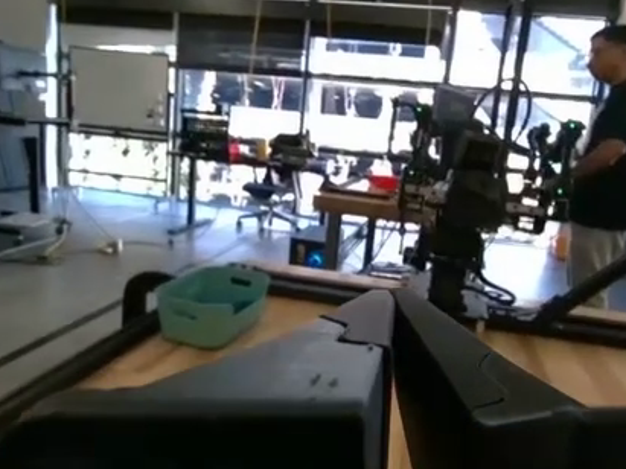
**Question:** So how far away from us is the surface at [133, 64] in this picture?
**Answer:** 459 centimeters.

**Question:** What's the camera depth reading for the surface at [12, 247]?
**Answer:** 376 centimeters.

**Question:** If I'm looking through this camera, how far away is the surface at [358, 57]?
**Answer:** 475 centimeters.

**Question:** Looking at this photo, would you say the surface at [34, 297] is nearer to the camera than the surface at [602, 157]?
**Answer:** No.

**Question:** Could you tell me how far apart the surface at [358, 57] and the surface at [133, 64] really are?
**Answer:** 210 centimeters.

**Question:** does the surface at [258, 189] sit further than 300 centimeters away from the lens
**Answer:** Yes.

**Question:** I need to know: is the surface at [466, 148] over 100 centimeters from the camera?
**Answer:** No.

